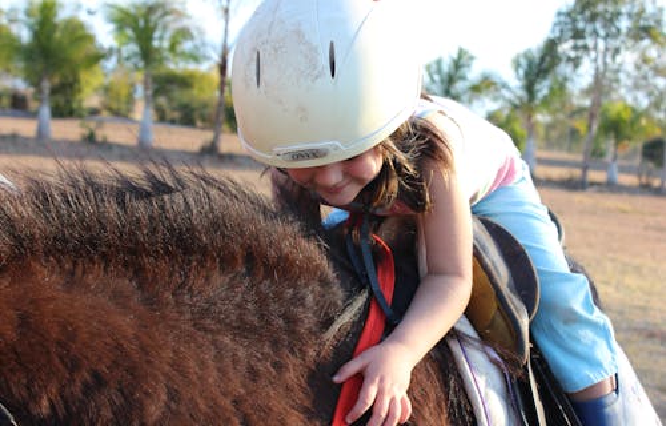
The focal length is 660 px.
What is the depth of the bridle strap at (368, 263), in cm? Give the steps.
Edges: (365, 213), (390, 327)
Real span ≈ 29.9 cm
Span in pixels = √((390 − 365)² + (327 − 213)²) = 117 px
Depth = focal length × real span / span in pixels = 660 × 29.9 / 117 = 168.7 cm
